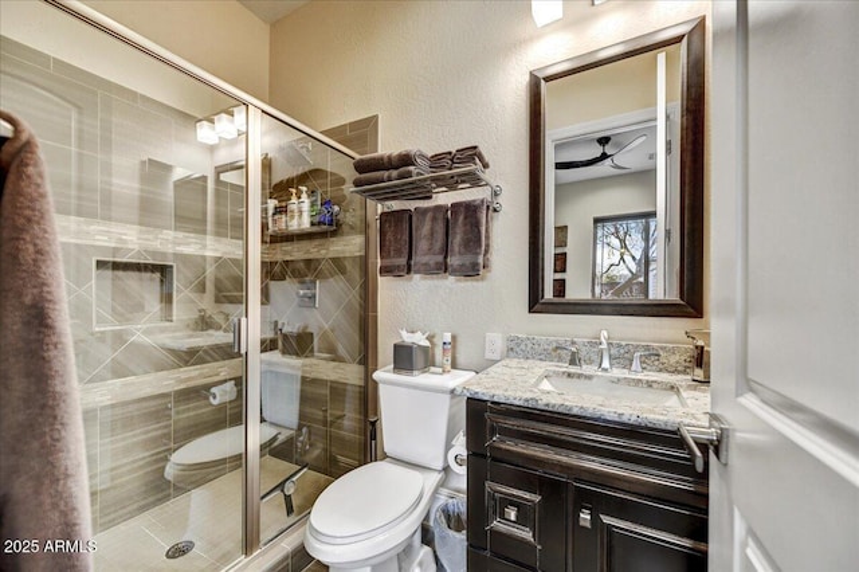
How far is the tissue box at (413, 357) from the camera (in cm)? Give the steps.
Edge pixels: (392, 357), (430, 357)
Real size ≈ 16.8 cm
Size in pixels = 430 - 392 = 38 px
Focal length ≈ 340 px
Depth = focal length · real size / size in pixels = 340 · 16.8 / 38 = 150.3 cm
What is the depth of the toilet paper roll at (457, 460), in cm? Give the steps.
Edge pixels: (457, 446), (457, 474)
Real size ≈ 10.7 cm
Size in pixels = 474 - 446 = 28 px
Depth = focal length · real size / size in pixels = 340 · 10.7 / 28 = 129.9 cm
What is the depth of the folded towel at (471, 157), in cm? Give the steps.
Edge pixels: (452, 159), (489, 164)
Real size ≈ 15.8 cm
Size in pixels = √((489 - 452)² + (164 - 159)²) = 37 px
Depth = focal length · real size / size in pixels = 340 · 15.8 / 37 = 145.2 cm
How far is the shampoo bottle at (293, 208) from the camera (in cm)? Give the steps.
Edge pixels: (292, 187), (292, 230)
Real size ≈ 21.8 cm
Size in pixels = 230 - 187 = 43 px
Depth = focal length · real size / size in pixels = 340 · 21.8 / 43 = 172.4 cm
